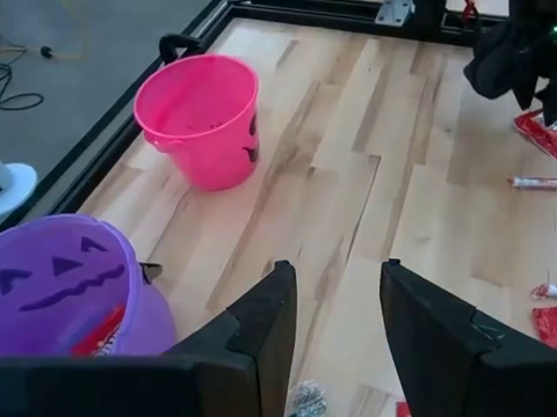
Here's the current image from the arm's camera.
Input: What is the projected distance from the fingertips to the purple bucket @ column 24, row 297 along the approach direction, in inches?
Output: 8
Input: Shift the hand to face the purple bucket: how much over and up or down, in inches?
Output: left 11; down 6
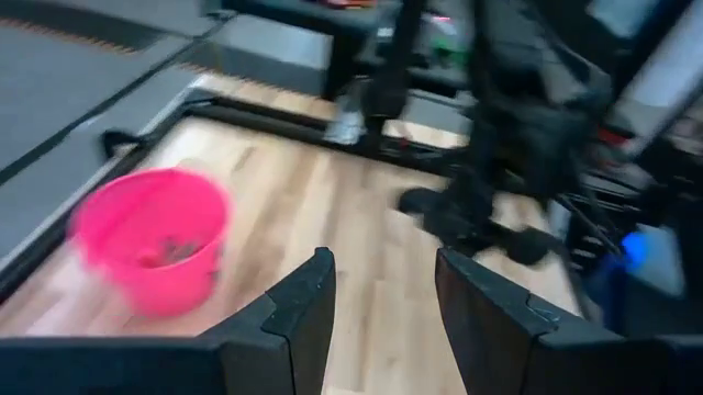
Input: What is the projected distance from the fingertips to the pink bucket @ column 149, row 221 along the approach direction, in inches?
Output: 12
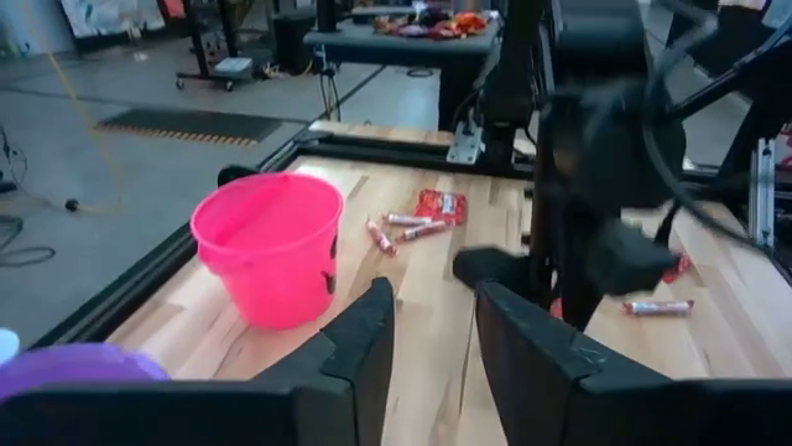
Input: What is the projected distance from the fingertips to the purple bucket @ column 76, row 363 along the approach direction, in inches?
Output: 4
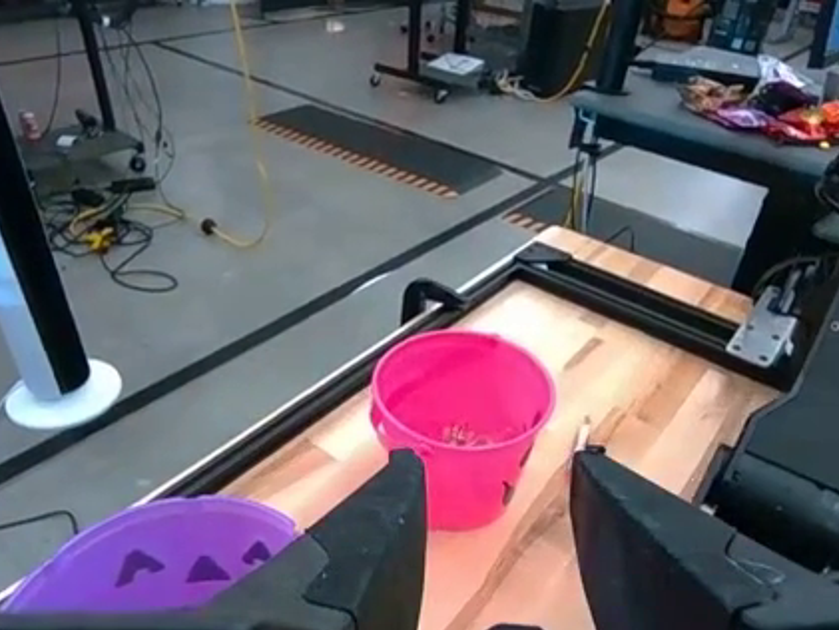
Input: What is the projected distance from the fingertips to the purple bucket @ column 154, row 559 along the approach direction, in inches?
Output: 9
